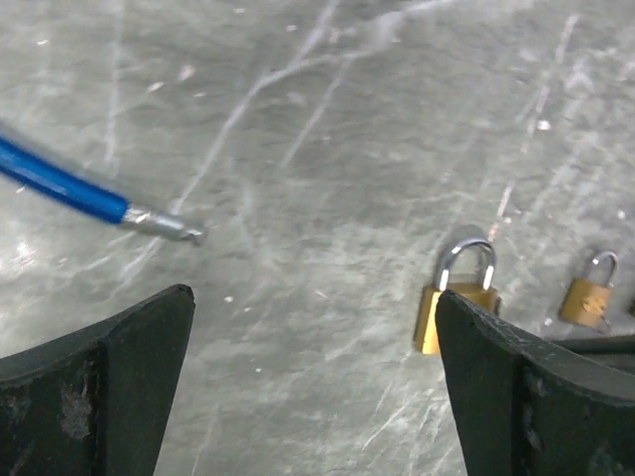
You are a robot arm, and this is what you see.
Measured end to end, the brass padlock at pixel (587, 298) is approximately 5.6 centimeters.
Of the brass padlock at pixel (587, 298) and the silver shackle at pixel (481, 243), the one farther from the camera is the brass padlock.
